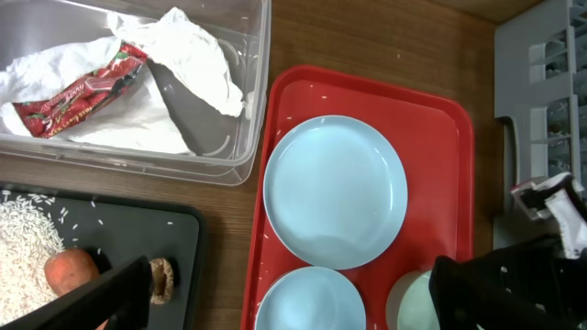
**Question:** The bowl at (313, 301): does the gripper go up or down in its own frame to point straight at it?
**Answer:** down

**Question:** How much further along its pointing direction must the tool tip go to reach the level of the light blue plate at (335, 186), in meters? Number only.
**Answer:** 0.255

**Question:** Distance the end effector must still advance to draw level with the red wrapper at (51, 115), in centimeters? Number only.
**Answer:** 20.0

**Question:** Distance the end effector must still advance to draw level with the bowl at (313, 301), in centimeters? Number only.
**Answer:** 16.8

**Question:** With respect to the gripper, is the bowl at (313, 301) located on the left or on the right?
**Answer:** right

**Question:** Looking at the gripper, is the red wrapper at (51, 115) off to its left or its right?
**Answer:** left

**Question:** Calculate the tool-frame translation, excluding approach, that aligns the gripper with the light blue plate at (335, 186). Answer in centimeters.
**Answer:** 5.2 to the right; 11.6 down

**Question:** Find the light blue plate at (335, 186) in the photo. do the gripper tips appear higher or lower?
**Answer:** lower

